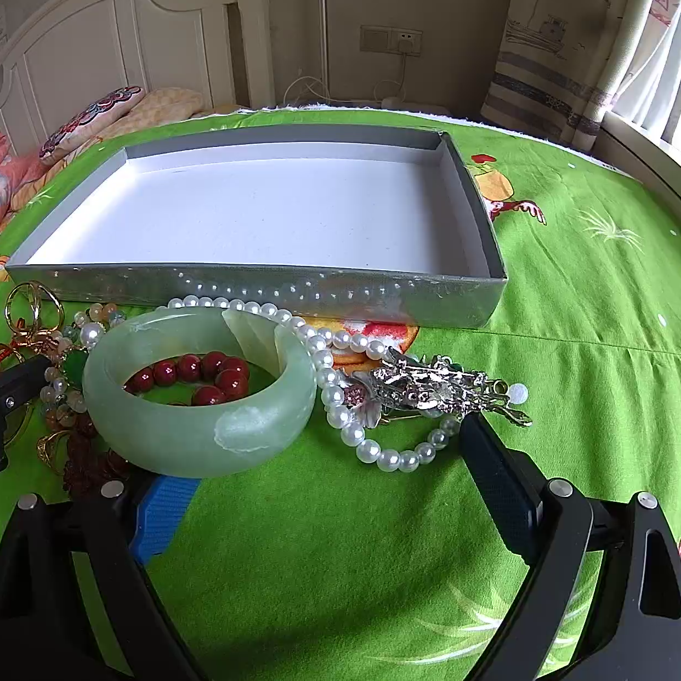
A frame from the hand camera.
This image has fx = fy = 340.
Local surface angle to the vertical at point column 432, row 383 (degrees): 82
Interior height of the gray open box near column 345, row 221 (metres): 0.030
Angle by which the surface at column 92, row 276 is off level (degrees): 89
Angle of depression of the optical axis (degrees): 55
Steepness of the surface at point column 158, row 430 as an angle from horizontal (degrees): 21
